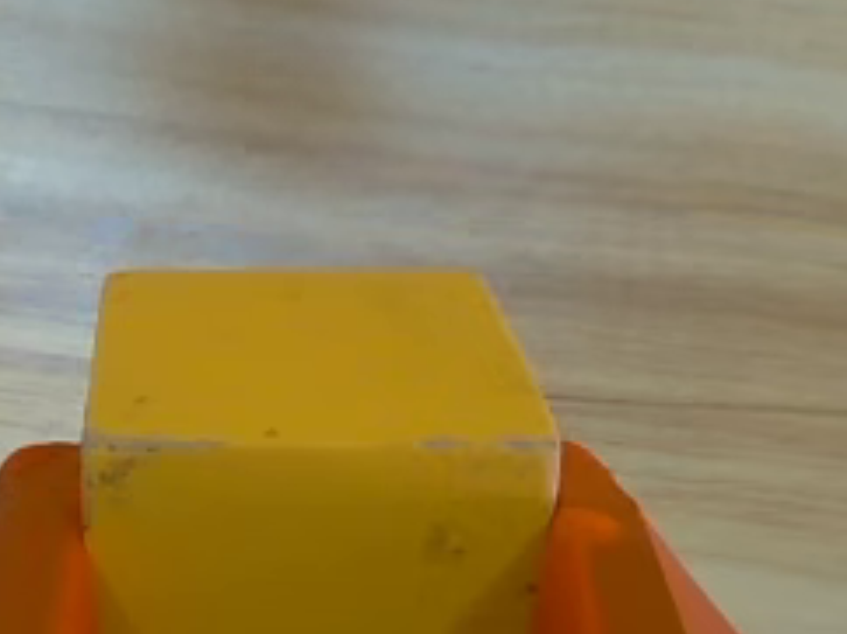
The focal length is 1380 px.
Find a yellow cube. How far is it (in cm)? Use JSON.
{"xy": [320, 453], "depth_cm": 12.1}
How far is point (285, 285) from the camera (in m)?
0.146
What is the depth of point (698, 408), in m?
0.265
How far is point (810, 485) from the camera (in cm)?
27.2
